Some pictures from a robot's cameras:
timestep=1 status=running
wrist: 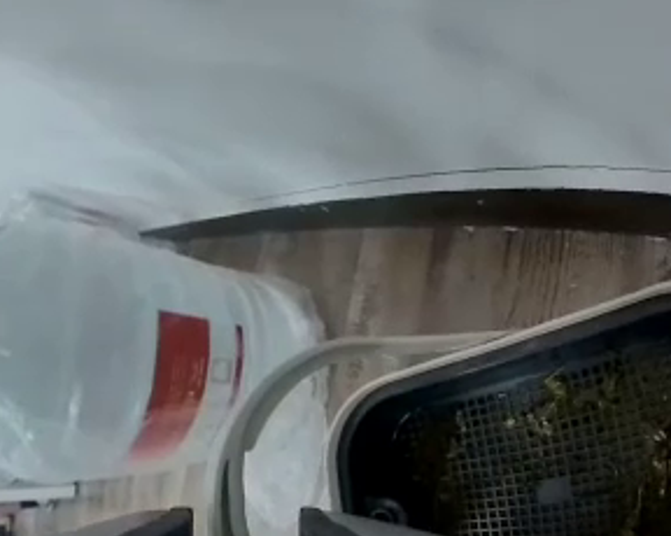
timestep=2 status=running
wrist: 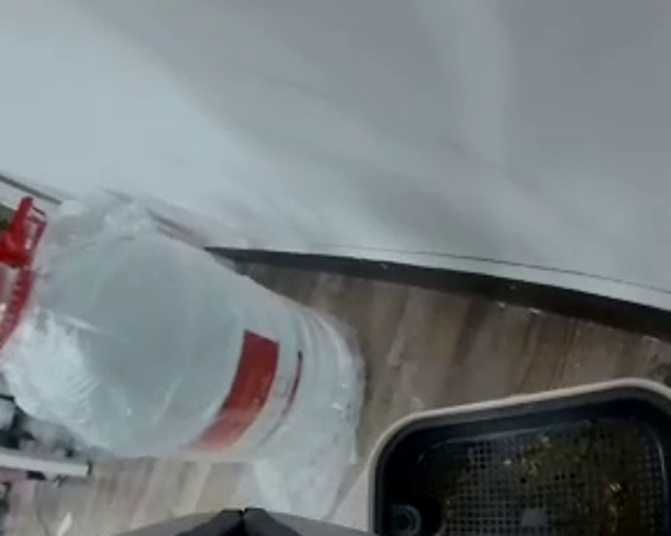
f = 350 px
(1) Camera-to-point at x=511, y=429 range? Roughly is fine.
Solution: About 28 cm.
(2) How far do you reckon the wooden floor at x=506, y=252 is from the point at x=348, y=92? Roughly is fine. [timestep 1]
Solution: Around 24 cm.
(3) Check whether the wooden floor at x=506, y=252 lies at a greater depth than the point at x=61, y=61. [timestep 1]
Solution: Yes.
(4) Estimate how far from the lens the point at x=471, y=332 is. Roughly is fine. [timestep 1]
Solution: It's roughly 39 cm from the lens.
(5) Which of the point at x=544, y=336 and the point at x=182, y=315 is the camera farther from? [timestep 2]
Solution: The more distant is the point at x=544, y=336.
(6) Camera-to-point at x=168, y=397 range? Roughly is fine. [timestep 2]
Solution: 30 cm, roughly.
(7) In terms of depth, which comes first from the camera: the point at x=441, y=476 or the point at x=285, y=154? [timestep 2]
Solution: Closer: the point at x=441, y=476
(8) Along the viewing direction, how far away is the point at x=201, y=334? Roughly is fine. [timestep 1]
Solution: 32 cm, roughly.
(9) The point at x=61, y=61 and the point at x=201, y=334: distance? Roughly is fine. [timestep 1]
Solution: ~27 cm
